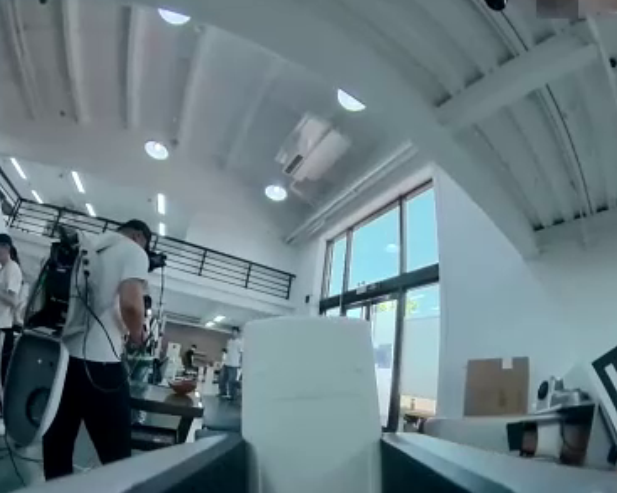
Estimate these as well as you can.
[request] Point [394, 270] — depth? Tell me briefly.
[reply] About 454 centimeters from the camera.
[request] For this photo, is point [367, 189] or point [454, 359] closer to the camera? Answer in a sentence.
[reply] That would be point [454, 359].
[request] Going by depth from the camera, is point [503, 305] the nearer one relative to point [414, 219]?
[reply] Yes.
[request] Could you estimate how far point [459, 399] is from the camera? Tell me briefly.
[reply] About 231 centimeters.
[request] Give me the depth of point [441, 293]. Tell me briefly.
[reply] Approximately 315 centimeters.
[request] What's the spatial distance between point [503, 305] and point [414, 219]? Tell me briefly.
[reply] 246 centimeters or so.
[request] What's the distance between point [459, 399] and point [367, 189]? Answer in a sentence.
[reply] That's roughly 429 centimeters.
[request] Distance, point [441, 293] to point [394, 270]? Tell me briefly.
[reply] Roughly 142 centimeters in a straight line.
